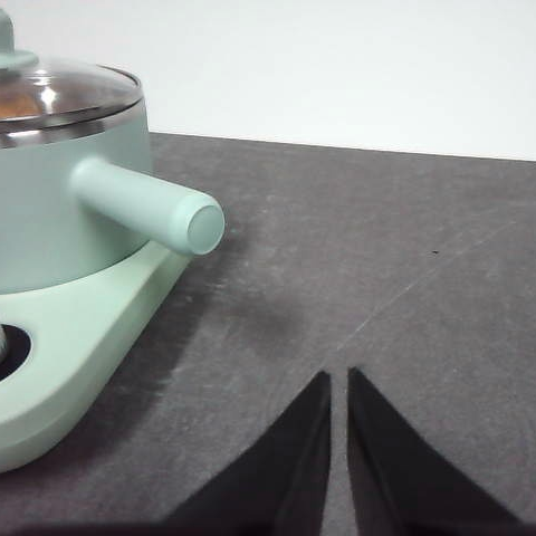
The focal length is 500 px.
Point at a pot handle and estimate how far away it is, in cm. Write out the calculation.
Position in the image: (151, 206)
Opposite edges: (138, 232), (156, 178)
Size in pixels = √((156 − 138)² + (232 − 178)²) = 57 px
Physical size ≈ 2.8 cm
Distance from the camera = focal length × physical size / size in pixels = 500 × 2.8 / 57 = 24.6 cm
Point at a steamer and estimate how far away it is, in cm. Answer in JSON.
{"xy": [38, 213], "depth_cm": 26.2}
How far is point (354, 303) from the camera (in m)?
0.385
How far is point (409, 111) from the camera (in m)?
0.684
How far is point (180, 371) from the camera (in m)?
0.311
